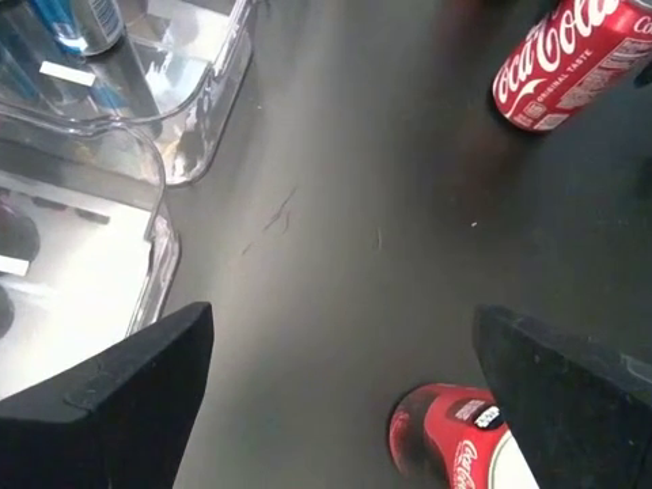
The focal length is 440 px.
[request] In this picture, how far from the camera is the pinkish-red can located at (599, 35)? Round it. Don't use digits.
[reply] ten inches
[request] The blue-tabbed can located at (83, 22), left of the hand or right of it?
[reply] left
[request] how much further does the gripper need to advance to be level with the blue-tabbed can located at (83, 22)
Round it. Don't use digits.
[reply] nine inches
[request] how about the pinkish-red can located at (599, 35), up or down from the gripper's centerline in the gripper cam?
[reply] up
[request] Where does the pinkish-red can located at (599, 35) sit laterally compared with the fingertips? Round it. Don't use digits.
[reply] six inches right
